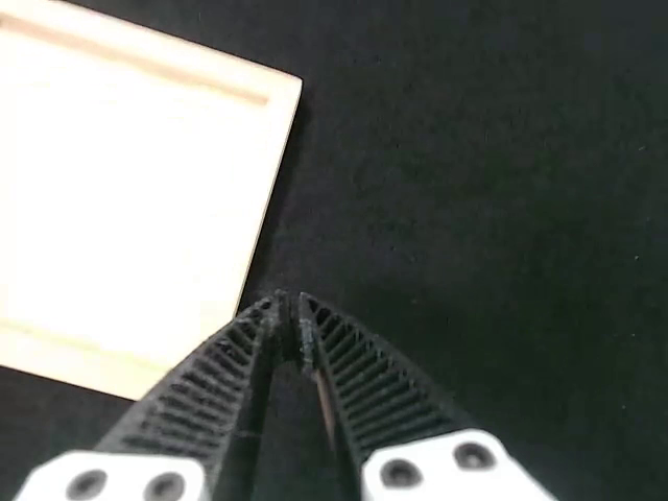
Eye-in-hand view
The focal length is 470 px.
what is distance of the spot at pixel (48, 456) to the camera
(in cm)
Roughly 14.3 cm
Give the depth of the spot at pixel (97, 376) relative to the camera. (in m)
Roughly 0.147 m
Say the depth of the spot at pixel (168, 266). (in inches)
Roughly 6.2 in
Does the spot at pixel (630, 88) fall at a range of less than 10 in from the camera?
Yes
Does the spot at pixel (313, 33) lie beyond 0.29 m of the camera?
No
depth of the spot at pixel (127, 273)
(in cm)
Roughly 15.6 cm
